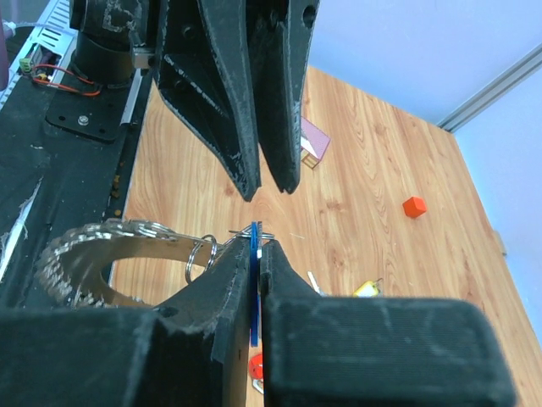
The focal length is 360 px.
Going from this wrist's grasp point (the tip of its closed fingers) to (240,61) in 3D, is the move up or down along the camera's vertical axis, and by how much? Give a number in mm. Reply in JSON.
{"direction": "up", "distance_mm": 75}

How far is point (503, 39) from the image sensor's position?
732 mm

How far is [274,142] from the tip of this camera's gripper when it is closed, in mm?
55

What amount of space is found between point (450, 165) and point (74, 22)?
74.1cm

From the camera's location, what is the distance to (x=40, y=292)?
0.299m

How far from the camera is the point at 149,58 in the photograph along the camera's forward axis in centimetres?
18.3

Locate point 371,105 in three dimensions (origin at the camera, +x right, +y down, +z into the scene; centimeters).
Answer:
(20.6, -20.1, 74.4)

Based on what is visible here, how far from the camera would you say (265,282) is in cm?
9.6

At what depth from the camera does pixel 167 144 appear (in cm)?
43.9

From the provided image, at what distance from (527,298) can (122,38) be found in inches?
30.56

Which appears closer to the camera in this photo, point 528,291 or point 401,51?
point 528,291

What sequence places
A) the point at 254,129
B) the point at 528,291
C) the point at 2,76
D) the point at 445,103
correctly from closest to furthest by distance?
the point at 254,129, the point at 2,76, the point at 528,291, the point at 445,103

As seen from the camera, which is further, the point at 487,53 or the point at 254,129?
the point at 487,53

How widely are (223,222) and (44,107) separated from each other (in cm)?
22.4

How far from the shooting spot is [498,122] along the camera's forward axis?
0.807 m

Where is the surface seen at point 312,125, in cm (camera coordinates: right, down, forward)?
(6.6, -12.3, 57.1)

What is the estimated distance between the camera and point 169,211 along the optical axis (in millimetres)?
397

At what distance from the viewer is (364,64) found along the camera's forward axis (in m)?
0.776

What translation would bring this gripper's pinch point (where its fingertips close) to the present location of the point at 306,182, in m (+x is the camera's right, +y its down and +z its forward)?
(0.058, -0.047, 0.381)

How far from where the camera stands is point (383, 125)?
726 mm

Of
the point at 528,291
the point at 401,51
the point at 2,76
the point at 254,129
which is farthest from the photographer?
the point at 401,51

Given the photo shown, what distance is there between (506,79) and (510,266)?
41.1 centimetres

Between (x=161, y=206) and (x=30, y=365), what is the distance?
14.80 inches

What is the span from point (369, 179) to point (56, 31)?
19.33 inches

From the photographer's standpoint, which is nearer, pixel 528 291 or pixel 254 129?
pixel 254 129

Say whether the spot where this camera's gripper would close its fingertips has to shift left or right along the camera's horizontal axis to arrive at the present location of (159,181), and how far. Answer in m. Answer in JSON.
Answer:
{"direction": "left", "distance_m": 0.120}

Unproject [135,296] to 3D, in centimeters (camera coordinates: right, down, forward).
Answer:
(-12.5, 8.5, 33.5)
